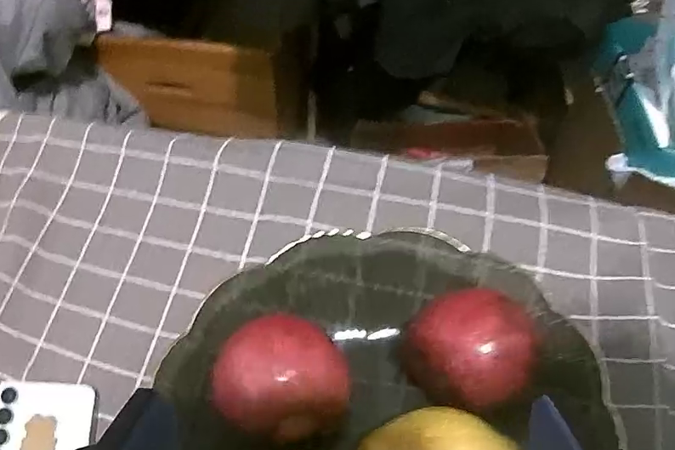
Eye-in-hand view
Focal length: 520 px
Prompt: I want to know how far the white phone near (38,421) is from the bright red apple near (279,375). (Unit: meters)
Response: 0.164 m.

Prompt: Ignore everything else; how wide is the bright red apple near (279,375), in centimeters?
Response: 6.8 cm.

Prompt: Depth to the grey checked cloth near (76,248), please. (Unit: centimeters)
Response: 34.3 cm.

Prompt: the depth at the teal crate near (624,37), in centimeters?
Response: 56.9 cm.

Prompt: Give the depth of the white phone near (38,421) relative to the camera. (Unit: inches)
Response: 10.4 in.

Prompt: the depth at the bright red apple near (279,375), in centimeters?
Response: 23.8 cm.

